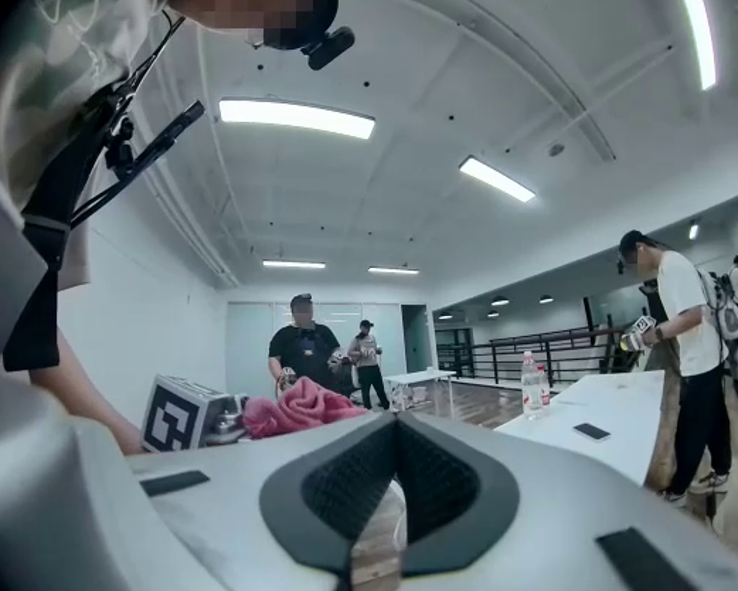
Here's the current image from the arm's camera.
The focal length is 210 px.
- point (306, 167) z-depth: 278 cm
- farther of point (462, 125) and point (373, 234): point (373, 234)
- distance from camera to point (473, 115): 185 cm
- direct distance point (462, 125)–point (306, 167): 214 cm
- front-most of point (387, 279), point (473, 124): point (473, 124)
